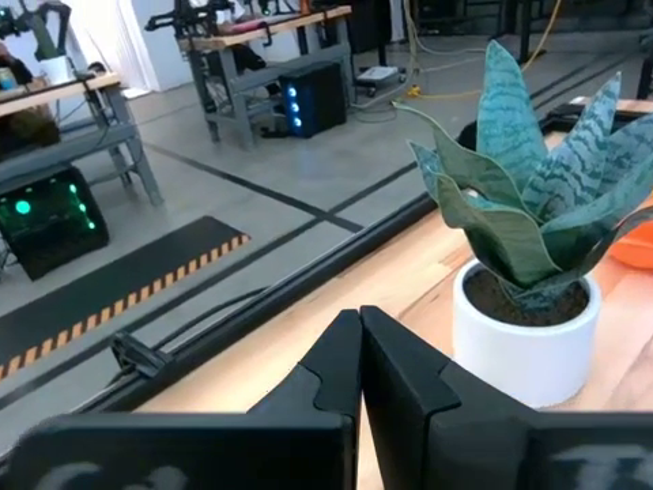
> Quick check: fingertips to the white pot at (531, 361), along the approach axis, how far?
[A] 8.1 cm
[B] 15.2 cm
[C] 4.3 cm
[B] 15.2 cm
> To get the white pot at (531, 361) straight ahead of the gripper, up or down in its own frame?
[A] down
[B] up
[A] down
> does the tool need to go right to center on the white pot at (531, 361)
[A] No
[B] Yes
[B] Yes
